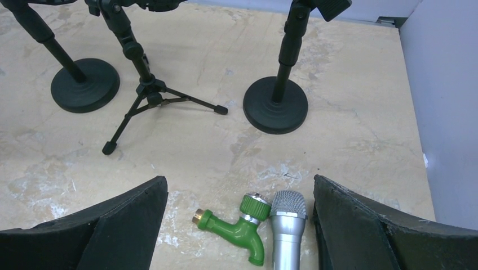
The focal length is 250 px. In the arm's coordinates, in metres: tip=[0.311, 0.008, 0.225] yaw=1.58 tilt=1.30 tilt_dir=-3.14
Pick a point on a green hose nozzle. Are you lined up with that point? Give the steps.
Green hose nozzle: at (239, 233)
Where the gripper would land if it went straight down: (239, 227)
Gap right in the picture ≈ 0.001 m
Gap up in the picture ≈ -0.007 m
Picture right, in the arm's axes = (cos(yaw), sin(yaw)) = (cos(1.58), sin(1.58)) = (-0.009, 1.000)
Picture up, in the arm's axes = (-sin(yaw), cos(yaw)) = (-1.000, -0.009)
Move = gap right × picture right + gap up × picture up = 0.001 × (-0.009, 1.000) + (-0.007) × (-1.000, -0.009) = (0.007, 0.001) m
Goal = tip + move = (0.311, 0.008) + (0.007, 0.001) = (0.318, 0.009) m
Length of the move = √(0.007² + 0.001²) = 0.007 m
Lined up (within 0.02 m)? 0.007 < 0.02, so yes
